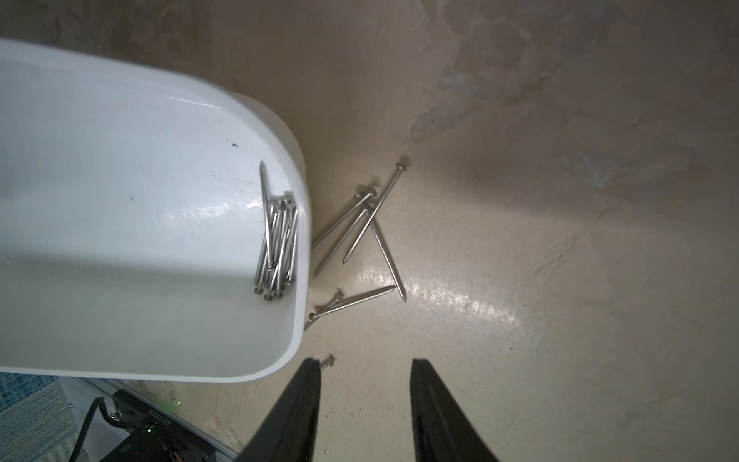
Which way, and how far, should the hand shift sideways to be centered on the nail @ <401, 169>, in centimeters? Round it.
2 to the right
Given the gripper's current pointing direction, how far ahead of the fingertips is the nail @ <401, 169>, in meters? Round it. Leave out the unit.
0.09
